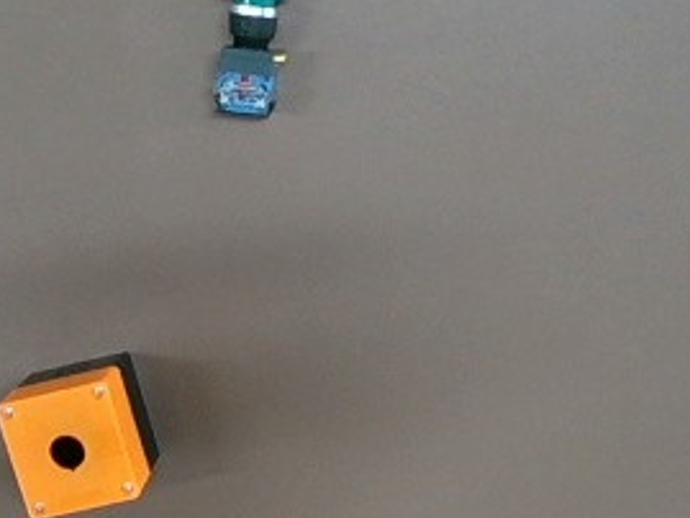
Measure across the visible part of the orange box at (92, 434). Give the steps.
Physical size ≈ 8.5 cm
Edge pixels: (11, 458), (146, 419)
Size in the image = sqrt((146 - 11)^2 + (458 - 419)^2) = 141 px
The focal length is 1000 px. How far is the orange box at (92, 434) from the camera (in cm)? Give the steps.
Depth = focal length * physical size / size in the image = 1000 * 8.5 / 141 = 60.3 cm
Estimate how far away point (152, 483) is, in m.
0.68
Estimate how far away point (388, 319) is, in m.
0.65
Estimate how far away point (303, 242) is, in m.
0.64
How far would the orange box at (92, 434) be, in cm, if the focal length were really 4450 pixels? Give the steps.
Depth = focal length * physical size / size in the image = 4450 * 8.5 / 141 = 268.3 cm
